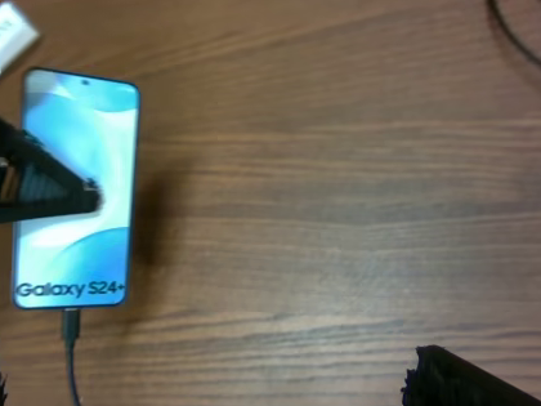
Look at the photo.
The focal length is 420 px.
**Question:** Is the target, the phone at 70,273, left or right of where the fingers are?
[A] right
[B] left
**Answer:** [B]

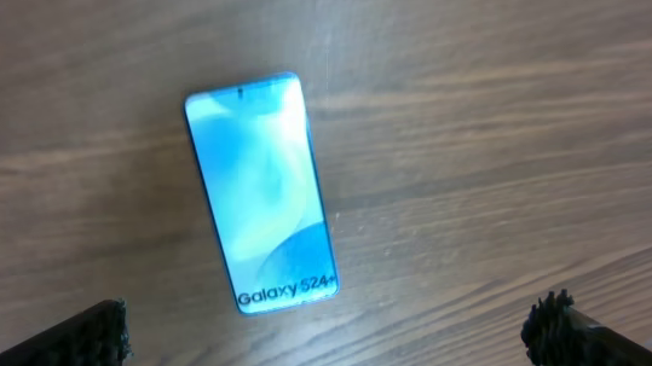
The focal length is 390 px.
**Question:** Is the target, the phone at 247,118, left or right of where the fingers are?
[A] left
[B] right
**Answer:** [A]

